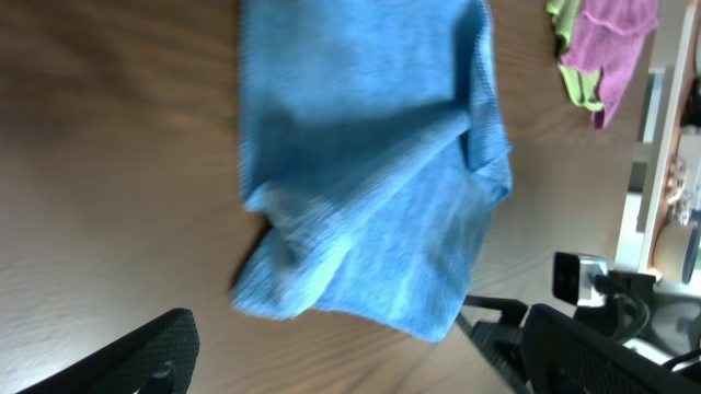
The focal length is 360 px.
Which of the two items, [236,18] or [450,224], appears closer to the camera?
[236,18]

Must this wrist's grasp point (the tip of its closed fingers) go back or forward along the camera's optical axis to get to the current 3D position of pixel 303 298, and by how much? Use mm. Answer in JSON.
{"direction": "forward", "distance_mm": 77}

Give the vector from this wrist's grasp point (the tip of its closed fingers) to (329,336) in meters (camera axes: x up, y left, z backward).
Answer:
(-0.063, 0.016, -0.153)

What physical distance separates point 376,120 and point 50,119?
0.553 ft

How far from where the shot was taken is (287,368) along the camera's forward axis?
0.750 ft

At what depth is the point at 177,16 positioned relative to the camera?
157 millimetres

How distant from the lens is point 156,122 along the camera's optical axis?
15.8cm

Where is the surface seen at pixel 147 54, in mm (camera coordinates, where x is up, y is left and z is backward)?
(62, 89, -152)

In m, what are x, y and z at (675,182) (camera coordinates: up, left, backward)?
(0.042, -0.858, -0.938)

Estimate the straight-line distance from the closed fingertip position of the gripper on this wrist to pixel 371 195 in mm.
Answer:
98

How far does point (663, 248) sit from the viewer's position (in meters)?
0.94

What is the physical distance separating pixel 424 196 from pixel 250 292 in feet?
0.51

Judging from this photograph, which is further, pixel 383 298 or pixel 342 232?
pixel 383 298

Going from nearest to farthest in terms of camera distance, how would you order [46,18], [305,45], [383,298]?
[46,18], [305,45], [383,298]

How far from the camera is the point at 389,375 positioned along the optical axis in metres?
0.30

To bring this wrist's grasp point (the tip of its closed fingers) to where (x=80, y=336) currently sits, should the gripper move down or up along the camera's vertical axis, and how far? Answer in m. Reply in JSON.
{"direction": "down", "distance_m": 0.027}

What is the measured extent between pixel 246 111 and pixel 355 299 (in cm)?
14.8

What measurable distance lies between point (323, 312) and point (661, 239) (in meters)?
1.11

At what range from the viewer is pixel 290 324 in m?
0.23

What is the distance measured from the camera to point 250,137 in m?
0.19

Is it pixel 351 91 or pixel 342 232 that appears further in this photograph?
pixel 351 91

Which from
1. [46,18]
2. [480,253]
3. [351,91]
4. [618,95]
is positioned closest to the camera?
[46,18]

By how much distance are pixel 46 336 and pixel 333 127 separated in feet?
0.55

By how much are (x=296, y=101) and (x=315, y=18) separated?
48 mm

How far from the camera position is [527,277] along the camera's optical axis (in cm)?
45.9

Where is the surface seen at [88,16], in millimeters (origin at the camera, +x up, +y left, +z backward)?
(70, 103, -137)

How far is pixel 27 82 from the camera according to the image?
12.9 cm
